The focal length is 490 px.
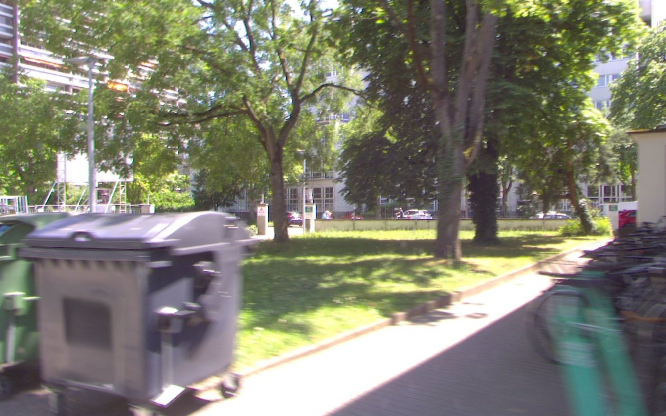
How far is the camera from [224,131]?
19.6 meters

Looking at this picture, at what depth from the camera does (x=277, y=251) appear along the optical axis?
15.6 metres

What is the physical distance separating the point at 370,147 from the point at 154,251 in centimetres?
1685

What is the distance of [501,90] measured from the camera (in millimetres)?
14059

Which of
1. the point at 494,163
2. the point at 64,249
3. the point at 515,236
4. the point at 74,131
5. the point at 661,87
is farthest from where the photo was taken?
the point at 661,87

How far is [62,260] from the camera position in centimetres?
359

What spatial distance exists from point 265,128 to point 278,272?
28.6ft

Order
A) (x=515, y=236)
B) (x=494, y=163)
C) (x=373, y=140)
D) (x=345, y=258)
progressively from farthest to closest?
1. (x=515, y=236)
2. (x=373, y=140)
3. (x=494, y=163)
4. (x=345, y=258)

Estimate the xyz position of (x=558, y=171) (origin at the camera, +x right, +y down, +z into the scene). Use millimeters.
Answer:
(11206, -1719, 23150)

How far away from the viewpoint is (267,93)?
15498 mm

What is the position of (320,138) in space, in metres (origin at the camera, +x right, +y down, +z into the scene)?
(-0.56, -3.21, 23.51)

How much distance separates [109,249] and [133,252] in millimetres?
219

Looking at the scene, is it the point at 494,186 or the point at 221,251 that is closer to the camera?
the point at 221,251

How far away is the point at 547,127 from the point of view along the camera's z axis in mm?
21024

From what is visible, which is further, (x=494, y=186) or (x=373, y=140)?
(x=373, y=140)

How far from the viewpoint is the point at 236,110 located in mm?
18561

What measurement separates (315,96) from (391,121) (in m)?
3.65

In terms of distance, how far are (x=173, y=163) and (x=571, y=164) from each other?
716 inches

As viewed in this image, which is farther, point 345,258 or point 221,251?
point 345,258

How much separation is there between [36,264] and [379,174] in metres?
16.2

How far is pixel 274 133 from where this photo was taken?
55.6 ft

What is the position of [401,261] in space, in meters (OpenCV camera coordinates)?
(1.54, 1.15, 10.83)

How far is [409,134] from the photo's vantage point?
19.3m
